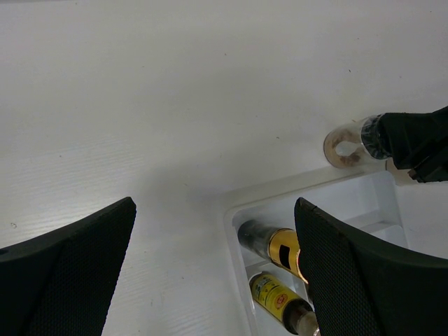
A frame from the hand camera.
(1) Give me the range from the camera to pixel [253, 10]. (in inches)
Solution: 17.3
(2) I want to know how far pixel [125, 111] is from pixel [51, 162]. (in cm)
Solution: 11.3
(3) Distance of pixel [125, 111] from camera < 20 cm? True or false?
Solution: false
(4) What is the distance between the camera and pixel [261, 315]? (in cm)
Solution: 38.8
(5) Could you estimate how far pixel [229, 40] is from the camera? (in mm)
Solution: 422
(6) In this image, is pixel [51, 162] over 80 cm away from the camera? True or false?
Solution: false
